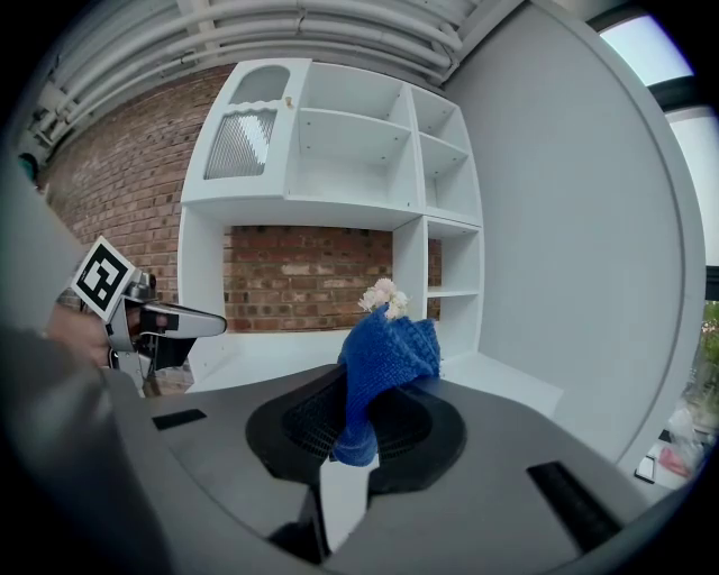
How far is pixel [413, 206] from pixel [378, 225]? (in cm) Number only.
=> 16.9
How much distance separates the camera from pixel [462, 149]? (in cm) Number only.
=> 54.4
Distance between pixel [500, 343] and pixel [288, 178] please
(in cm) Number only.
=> 89.9
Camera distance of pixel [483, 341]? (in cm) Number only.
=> 58.7
